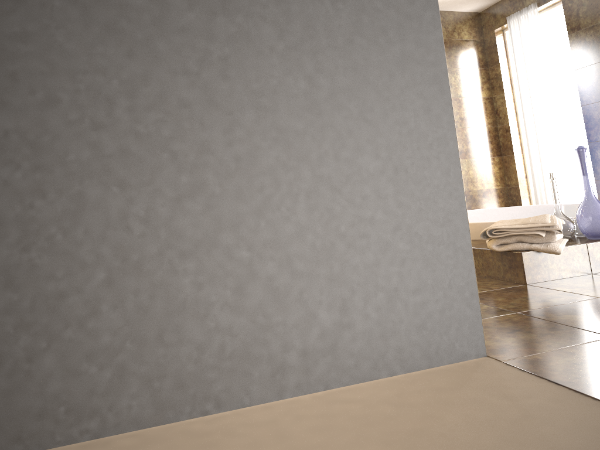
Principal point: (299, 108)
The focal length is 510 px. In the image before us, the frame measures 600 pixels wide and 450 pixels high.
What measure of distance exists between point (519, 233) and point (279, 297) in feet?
4.42

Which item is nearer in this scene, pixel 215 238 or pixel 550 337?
pixel 215 238

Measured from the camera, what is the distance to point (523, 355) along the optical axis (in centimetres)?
117

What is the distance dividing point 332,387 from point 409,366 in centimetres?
19

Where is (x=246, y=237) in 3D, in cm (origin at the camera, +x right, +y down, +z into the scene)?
(-11, 27, 107)

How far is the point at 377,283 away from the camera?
1.14 m

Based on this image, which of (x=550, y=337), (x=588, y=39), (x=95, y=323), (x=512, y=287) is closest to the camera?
(x=95, y=323)

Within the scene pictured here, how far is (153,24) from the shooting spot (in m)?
1.10

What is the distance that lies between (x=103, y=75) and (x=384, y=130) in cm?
65

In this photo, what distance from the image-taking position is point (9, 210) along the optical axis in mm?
945

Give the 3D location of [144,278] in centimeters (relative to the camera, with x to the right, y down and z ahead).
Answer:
(-31, 33, 99)

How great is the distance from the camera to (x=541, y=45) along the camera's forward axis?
209 inches

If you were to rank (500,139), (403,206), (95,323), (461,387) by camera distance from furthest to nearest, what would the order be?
1. (500,139)
2. (403,206)
3. (461,387)
4. (95,323)

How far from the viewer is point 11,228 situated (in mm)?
940

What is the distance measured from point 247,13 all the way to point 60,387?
32.6 inches

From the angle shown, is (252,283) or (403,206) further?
(403,206)

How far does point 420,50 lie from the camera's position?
1299 millimetres

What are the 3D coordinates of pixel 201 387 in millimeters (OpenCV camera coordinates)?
(-193, 544, 988)

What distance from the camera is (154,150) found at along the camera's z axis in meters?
1.05

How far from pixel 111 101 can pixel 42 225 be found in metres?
0.27

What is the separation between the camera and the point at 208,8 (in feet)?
3.76

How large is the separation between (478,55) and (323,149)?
214 inches
